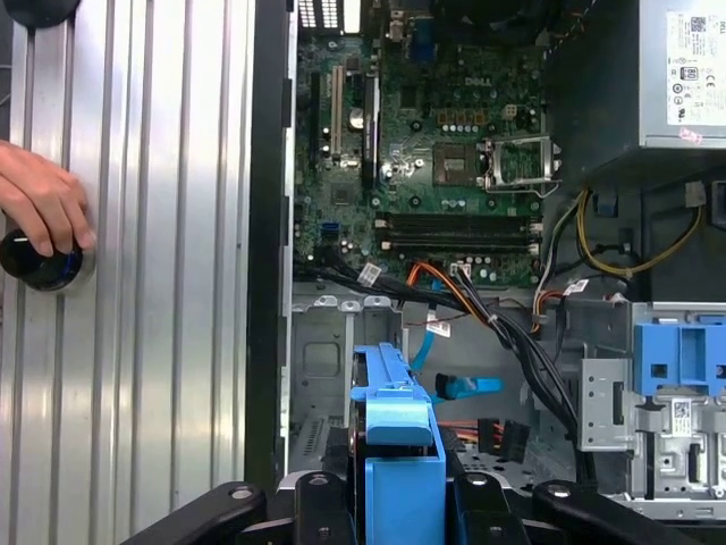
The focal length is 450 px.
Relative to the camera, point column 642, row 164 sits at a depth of 34.0 cm.
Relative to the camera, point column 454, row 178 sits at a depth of 43.8 cm.
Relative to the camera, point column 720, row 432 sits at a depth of 29.2 cm.
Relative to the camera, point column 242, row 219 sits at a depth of 45.6 cm.
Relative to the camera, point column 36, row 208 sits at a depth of 38.7 cm.
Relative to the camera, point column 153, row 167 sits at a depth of 45.6 cm.
